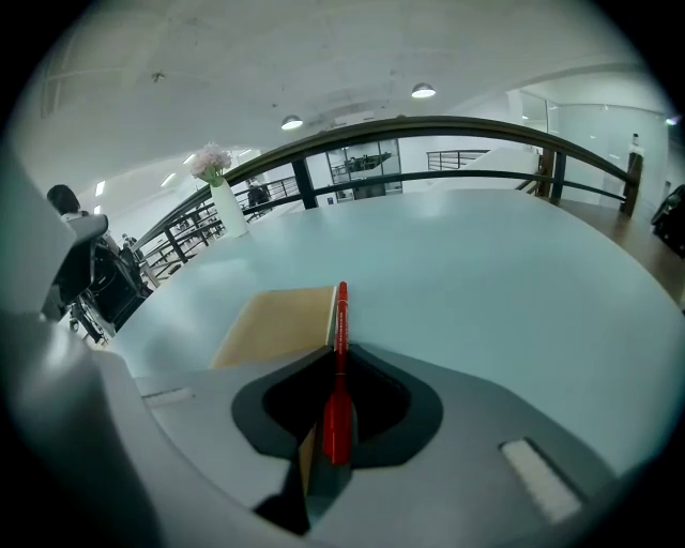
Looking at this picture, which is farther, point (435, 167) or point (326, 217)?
point (435, 167)

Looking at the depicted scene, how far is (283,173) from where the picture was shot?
5.271 meters

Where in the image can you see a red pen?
(339, 376)

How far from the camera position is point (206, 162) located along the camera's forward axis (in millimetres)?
310

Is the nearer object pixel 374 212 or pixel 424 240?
pixel 424 240

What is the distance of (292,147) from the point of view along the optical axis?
1.905ft

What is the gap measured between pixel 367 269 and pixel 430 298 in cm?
8.7

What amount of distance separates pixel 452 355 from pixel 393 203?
424 millimetres

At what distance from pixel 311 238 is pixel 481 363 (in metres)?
0.332

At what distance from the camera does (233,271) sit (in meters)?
0.295

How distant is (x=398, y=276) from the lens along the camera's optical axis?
0.186 metres

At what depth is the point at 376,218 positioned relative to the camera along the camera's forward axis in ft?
1.182

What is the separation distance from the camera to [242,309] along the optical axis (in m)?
0.191

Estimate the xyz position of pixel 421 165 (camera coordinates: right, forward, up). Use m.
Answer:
(3.373, 5.987, 4.476)

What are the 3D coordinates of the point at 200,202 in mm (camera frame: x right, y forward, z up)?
(-912, 800, 419)

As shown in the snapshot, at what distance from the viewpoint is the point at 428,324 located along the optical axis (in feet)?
0.419

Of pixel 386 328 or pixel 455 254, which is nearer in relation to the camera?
pixel 386 328

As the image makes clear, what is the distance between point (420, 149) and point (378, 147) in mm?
1796
